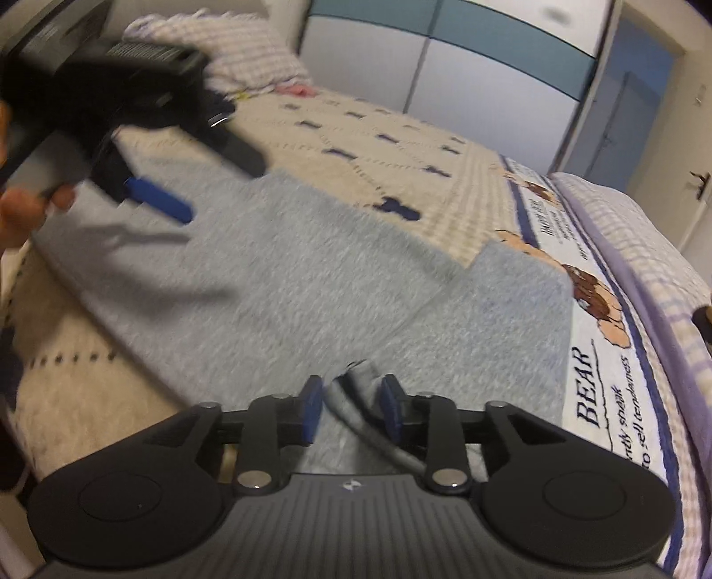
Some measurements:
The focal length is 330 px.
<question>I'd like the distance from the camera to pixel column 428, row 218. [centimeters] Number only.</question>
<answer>40.4</answer>
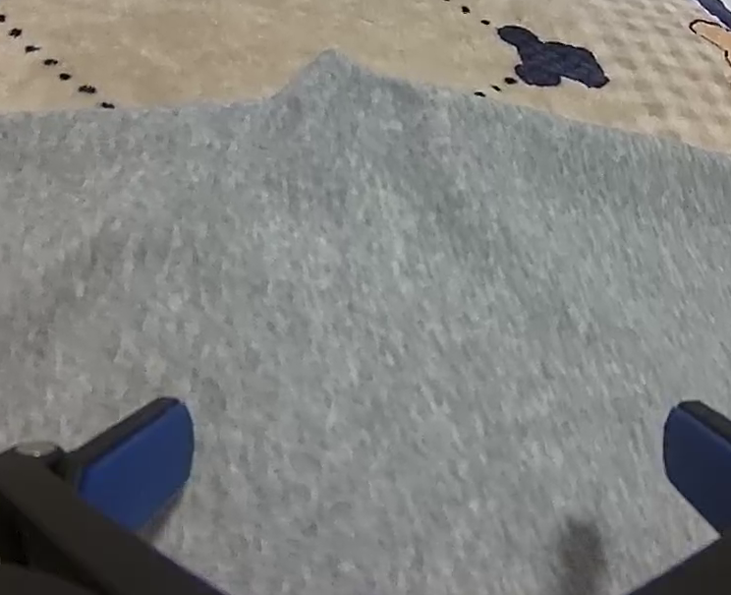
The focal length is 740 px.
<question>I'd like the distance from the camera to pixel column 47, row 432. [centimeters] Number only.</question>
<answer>15.3</answer>
